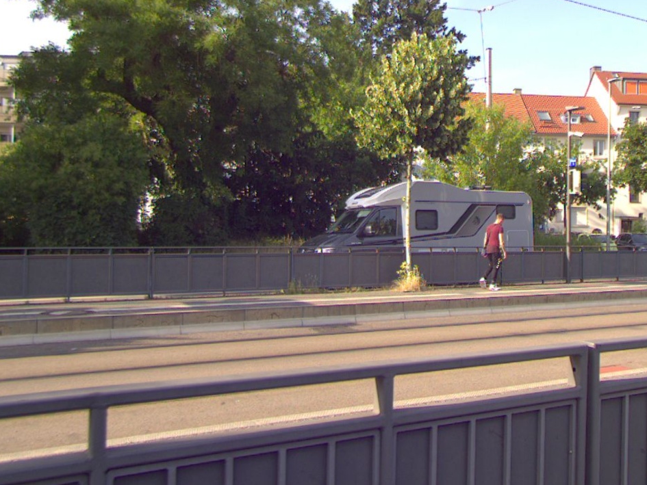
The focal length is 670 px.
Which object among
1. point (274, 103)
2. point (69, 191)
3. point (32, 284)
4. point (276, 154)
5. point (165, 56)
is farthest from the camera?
point (276, 154)

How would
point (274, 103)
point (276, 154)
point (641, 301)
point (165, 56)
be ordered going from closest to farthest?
1. point (641, 301)
2. point (165, 56)
3. point (274, 103)
4. point (276, 154)

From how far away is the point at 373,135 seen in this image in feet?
49.1

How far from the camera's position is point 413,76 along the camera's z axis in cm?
1419

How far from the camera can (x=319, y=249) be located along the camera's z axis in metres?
14.7

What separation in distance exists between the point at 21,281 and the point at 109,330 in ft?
10.2

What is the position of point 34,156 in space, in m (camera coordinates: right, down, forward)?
(-8.20, -2.39, 19.95)

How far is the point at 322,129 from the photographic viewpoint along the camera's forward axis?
34.1 meters

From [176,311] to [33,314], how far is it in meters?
1.96

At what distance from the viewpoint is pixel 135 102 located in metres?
24.9

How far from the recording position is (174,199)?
2483 cm

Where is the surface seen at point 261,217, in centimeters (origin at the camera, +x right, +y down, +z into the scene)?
(-250, -104, 2827)

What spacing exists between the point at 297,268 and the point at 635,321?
22.3ft

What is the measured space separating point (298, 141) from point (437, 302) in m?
20.1

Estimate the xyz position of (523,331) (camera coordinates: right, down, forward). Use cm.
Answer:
(306, 131, 1014)

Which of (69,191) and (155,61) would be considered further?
(155,61)

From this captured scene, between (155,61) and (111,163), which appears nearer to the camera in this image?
(111,163)

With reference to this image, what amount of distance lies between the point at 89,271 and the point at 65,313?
9.43ft

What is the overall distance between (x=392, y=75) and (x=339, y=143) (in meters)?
20.2

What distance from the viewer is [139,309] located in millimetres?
10386

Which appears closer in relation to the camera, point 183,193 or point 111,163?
point 111,163

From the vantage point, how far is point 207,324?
10.7m

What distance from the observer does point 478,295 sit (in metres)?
13.1
